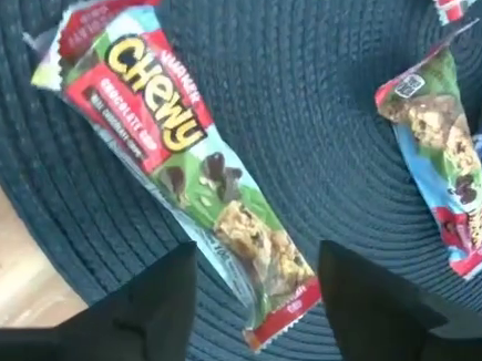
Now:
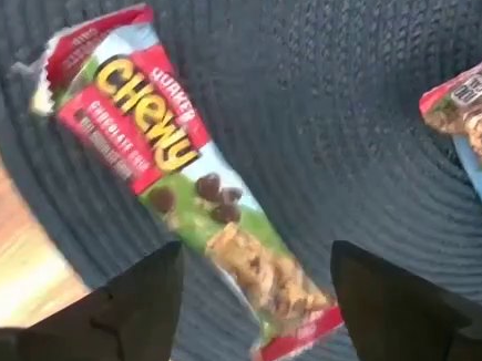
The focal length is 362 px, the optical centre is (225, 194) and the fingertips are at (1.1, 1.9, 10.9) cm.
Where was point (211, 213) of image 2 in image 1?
[215, 191]
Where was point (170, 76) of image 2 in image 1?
[176, 59]
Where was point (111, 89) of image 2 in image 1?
[122, 67]
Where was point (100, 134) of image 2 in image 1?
[110, 112]
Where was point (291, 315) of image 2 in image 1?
[286, 288]
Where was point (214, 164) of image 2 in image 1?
[218, 145]
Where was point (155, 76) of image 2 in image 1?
[164, 58]
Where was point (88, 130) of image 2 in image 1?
[98, 107]
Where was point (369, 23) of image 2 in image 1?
[331, 29]
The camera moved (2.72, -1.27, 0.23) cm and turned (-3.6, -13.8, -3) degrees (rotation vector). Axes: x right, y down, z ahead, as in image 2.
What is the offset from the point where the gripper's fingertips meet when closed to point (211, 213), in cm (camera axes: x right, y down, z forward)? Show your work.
Match in image 1: (215, 191)
Lens distortion: small
With the camera's turn undone = (215, 191) rotated by (3.6, 13.8, 3) degrees = (304, 170)
Disparity in x = 304 − 211 = 93 px
Pixels from centre = 304 − 225 = 79 px
Depth = (focal length × move right − pixels from centre × move ahead) ÷ disparity = (362 × 2.72 − 79 × 0.23) ÷ 93 = (984.64 − 18.17) ÷ 93 = 966.47 ÷ 93 = 10.4 cm
Right of the camera = (x − centre x) × depth ÷ focal length = (211 − 225) × 10.4 ÷ 362 = -0.4 cm
Down from the camera = (y − centre y) × depth ÷ focal length = (213 − 194) × 10.4 ÷ 362 = 0.5 cm
From the fingertips = (right, down, depth) − fingertips = (-0.4, 0.5, 10.4) − (1.1, 1.9, 10.9) = (-1.5, -1.4, -0.5) cm
Between the fingers? maybe
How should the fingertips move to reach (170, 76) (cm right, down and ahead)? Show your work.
Match in image 1: (176, 59)
Lens distortion: small
With the camera's turn undone = (176, 59) rotated by (3.6, 13.8, 3) degrees = (271, 32)
Disparity in x = 271 − 170 = 101 px
Pixels from centre = 271 − 225 = 46 px
Depth = (focal length × move right − pixels from centre × move ahead) ÷ disparity = (362 × 2.72 − 46 × 0.23) ÷ 101 = (984.64 − 10.58) ÷ 101 = 974.06 ÷ 101 = 9.6 cm
Right of the camera = (x − centre x) × depth ÷ focal length = (170 − 225) × 9.6 ÷ 362 = -1.5 cm
Down from the camera = (y − centre y) × depth ÷ focal length = (76 − 194) × 9.6 ÷ 362 = -3.1 cm
From the fingertips = (right, down, depth) − fingertips = (-1.5, -3.1, 9.6) − (1.1, 1.9, 10.9) = (-2.6, -5.0, -1.3) cm
Between the fingers? no
